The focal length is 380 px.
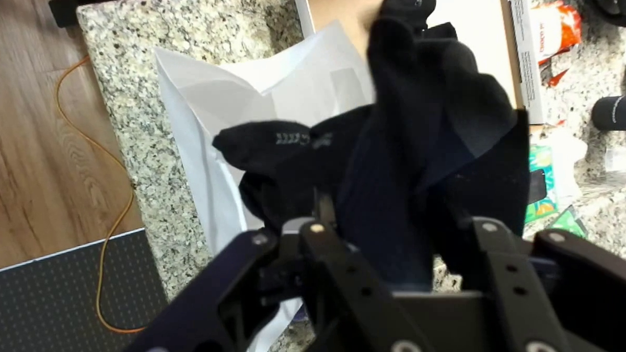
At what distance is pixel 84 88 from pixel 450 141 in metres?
1.411

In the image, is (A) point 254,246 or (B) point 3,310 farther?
(B) point 3,310

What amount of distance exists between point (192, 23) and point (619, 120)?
0.815 meters

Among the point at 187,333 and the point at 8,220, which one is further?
the point at 8,220

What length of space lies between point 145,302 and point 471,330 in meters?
1.515

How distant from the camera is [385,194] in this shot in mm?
145

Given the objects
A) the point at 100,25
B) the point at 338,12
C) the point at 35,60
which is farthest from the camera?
the point at 35,60

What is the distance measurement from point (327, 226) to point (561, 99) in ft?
2.722

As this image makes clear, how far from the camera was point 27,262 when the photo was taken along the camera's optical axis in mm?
1264

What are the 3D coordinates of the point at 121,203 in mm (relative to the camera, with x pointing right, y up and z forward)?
(-670, -96, 1343)

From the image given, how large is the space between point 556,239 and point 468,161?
0.121 ft

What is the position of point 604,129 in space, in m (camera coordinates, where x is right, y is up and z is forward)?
(0.612, 0.097, 0.803)

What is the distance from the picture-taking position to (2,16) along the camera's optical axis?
3.838 ft

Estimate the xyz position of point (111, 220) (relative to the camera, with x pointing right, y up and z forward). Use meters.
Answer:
(-0.704, -0.154, 1.339)

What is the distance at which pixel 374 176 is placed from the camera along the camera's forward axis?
0.145 metres

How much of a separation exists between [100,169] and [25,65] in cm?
38.5

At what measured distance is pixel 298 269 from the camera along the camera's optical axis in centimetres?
11.7

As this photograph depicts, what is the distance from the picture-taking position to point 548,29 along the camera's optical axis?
690 millimetres

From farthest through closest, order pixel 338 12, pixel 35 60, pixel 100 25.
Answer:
pixel 35 60
pixel 338 12
pixel 100 25

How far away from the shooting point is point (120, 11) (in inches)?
20.19

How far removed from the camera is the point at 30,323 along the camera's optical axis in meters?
1.279

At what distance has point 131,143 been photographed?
535 millimetres
